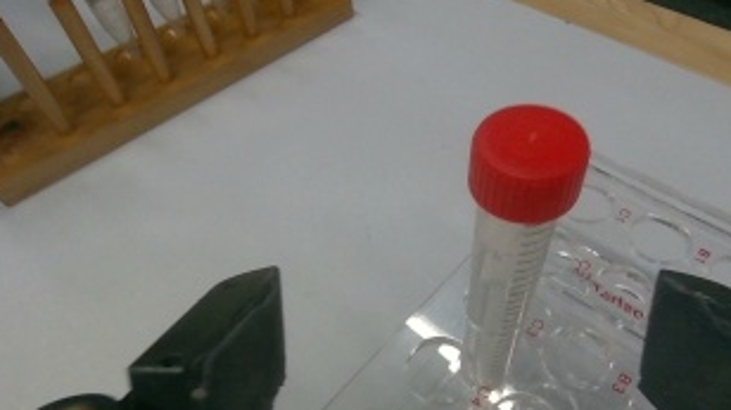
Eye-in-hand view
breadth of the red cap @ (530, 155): 1.9cm.
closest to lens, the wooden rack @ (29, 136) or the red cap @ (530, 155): The red cap.
